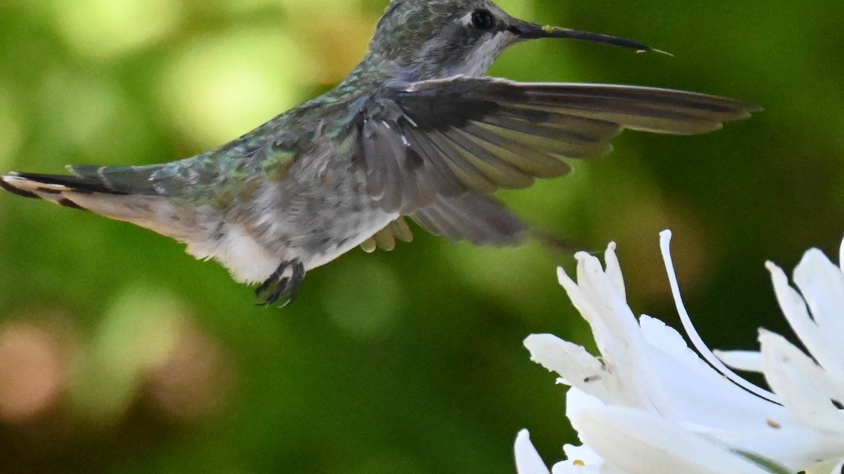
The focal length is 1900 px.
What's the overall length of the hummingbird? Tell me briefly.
10.4cm end to end.
